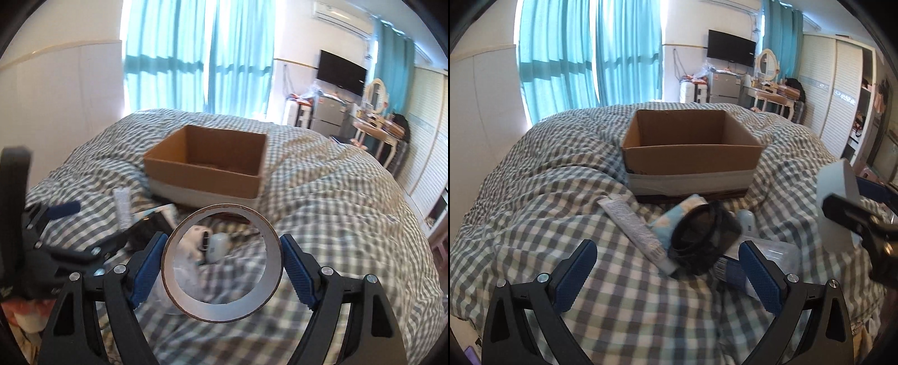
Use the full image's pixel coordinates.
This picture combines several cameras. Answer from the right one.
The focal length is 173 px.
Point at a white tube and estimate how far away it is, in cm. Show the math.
Pixel: (637, 229)
Opposite edges: (631, 241), (648, 225)
Apparent span = sqrt((648 - 631)**2 + (241 - 225)**2) = 23 px
True span ~ 2.6 cm
Depth = focal length * true span / apparent span = 173 * 2.6 / 23 = 19.6 cm
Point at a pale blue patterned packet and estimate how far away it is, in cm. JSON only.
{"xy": [671, 218], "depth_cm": 20.0}
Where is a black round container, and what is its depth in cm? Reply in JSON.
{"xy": [702, 241], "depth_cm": 15.1}
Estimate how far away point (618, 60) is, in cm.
178.5
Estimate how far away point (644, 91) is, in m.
2.170
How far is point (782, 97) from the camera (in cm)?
126.7
